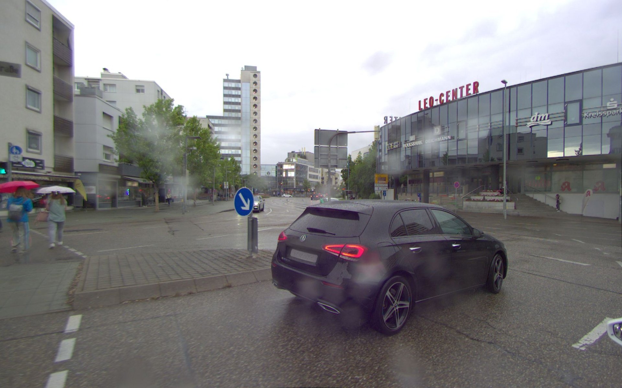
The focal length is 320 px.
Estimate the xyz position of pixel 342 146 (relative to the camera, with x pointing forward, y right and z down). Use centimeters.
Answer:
(2137, 194, -321)

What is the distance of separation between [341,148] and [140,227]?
12924 mm

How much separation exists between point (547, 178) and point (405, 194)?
19.0 m

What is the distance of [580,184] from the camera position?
31.0 meters

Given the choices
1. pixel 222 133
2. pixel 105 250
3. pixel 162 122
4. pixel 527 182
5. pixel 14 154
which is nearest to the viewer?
pixel 222 133

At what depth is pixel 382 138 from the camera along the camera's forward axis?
48.7 metres

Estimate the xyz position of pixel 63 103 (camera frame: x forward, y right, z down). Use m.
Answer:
(25.80, -20.25, -7.24)

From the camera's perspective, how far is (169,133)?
26412mm

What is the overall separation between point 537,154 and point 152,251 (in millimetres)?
32765

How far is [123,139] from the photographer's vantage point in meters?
24.3

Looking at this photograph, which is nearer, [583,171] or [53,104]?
[53,104]

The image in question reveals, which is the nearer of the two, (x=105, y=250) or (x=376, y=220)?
(x=376, y=220)

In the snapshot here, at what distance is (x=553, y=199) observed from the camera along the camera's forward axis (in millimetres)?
31987

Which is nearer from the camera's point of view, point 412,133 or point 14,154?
point 14,154

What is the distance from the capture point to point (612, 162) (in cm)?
2938

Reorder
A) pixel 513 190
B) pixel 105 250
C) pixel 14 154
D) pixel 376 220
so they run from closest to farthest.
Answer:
pixel 376 220 → pixel 105 250 → pixel 14 154 → pixel 513 190

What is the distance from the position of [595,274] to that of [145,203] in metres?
40.6

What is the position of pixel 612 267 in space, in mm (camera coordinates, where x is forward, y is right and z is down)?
(7202, 6748, 1548)

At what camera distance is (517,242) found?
11360 millimetres

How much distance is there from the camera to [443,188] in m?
43.9

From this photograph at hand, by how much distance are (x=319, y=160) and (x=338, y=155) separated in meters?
1.32

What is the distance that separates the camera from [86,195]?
26319 mm

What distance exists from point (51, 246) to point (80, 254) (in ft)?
6.61
